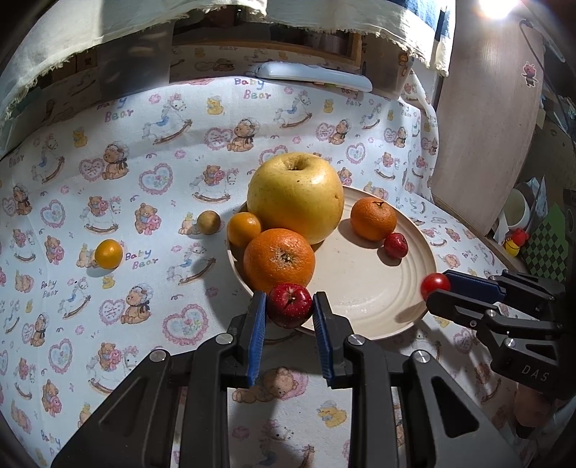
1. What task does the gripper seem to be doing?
Picking up and moving small fruit
2. For this image, determine the depth of the brown fruit at (208,222). (in cm) Tell me briefly.
The camera is 20.3 centimetres from the brown fruit at (208,222).
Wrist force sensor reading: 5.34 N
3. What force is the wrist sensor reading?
The wrist force sensor reads 5.34 N.
4. Order the yellow tomato at (108,254) and the mandarin at (373,219) by distance to the camera: which is closest? Tell me briefly.
I'd say the yellow tomato.
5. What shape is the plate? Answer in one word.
Round
6. Need depth of the small dark red apple-like fruit at (290,305) from the camera. (in cm) Tell me briefly.
It's roughly 11.1 centimetres from the lens.
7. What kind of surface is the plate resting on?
A white cloth with a teddy bear print
